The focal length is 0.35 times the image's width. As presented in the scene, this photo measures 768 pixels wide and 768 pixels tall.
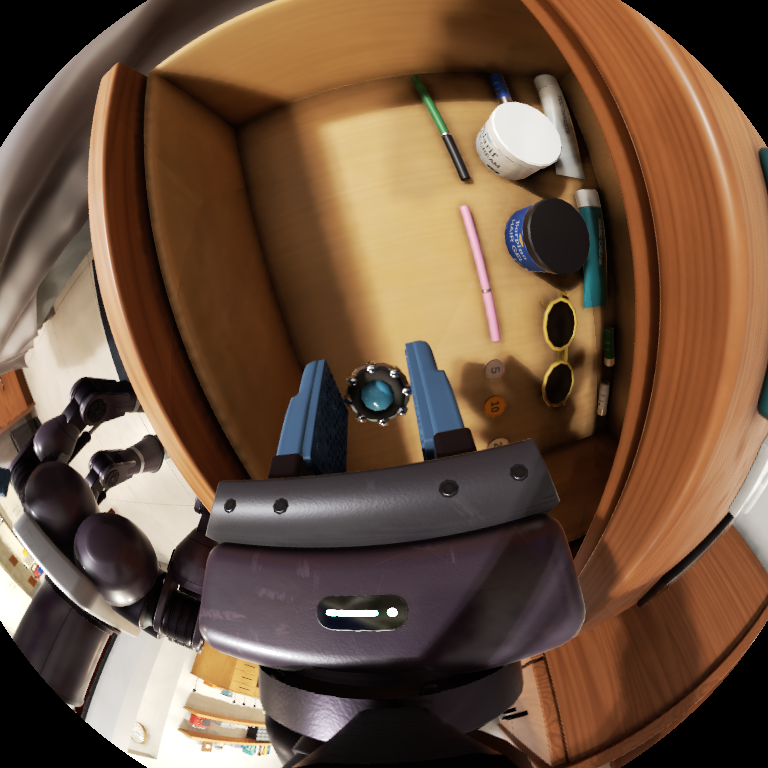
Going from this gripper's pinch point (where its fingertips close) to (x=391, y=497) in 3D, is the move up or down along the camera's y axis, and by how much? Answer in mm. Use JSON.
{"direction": "down", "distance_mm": 28}

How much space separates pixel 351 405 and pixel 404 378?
30mm

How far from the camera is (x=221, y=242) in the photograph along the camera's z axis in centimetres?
15.7

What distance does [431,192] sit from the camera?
203mm

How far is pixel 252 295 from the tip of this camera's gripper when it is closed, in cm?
14.2

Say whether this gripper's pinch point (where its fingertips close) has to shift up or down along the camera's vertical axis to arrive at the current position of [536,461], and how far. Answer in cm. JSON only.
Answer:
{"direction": "down", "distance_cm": 2.1}

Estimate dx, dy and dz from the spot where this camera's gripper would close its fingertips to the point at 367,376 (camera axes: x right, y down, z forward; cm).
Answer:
(-0.3, -0.2, 0.1)

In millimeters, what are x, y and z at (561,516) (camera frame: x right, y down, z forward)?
(188, 140, 221)

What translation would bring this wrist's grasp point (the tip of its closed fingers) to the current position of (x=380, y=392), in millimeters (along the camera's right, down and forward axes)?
(3, 6, 2)

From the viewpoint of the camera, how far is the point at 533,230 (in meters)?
0.168

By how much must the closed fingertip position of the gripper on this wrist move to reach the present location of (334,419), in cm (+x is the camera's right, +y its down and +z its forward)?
(-1.7, 1.7, -1.4)

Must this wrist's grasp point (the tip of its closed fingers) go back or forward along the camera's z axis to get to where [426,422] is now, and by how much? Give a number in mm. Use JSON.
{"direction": "back", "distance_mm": 48}

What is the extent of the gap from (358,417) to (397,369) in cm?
3.3

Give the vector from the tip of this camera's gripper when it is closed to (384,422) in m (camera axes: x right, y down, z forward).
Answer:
(0.005, 0.021, 0.009)

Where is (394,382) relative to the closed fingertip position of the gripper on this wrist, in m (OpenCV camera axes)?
(0.010, 0.001, 0.001)

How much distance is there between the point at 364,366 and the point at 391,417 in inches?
1.23

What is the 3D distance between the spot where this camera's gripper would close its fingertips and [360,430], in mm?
179

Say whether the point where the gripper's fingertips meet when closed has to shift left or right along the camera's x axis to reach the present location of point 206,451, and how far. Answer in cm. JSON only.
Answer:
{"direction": "left", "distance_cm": 9.7}

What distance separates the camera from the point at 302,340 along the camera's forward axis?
260mm

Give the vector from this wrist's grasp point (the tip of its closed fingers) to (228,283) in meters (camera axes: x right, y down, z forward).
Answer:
(-0.107, -0.071, 0.033)
